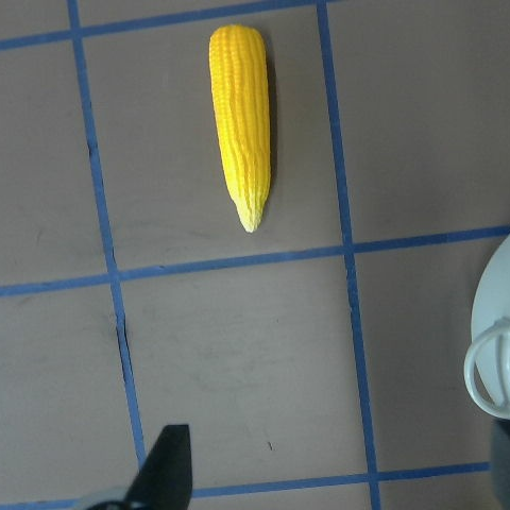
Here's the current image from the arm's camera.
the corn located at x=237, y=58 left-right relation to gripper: Left.
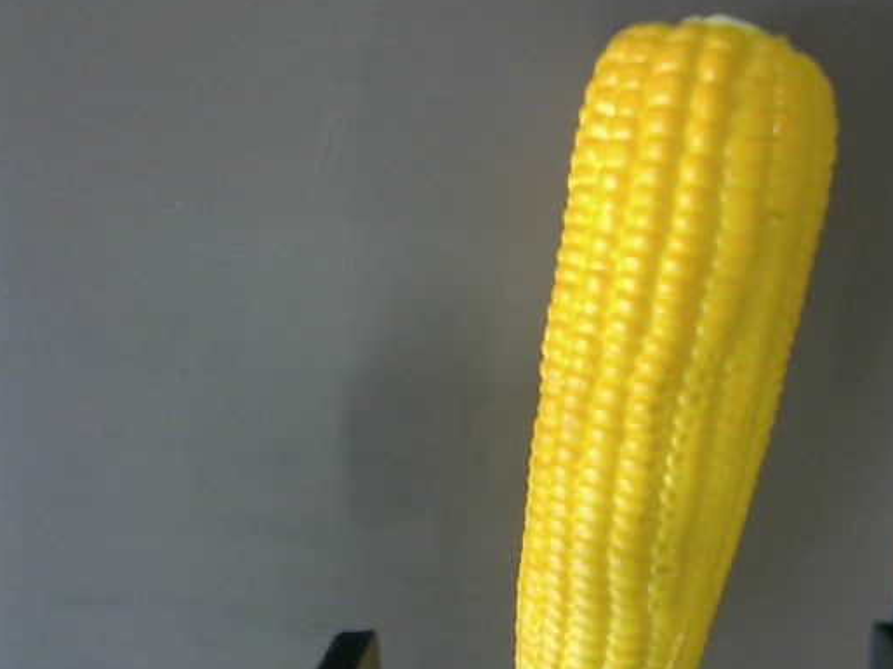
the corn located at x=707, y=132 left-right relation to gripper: Right.
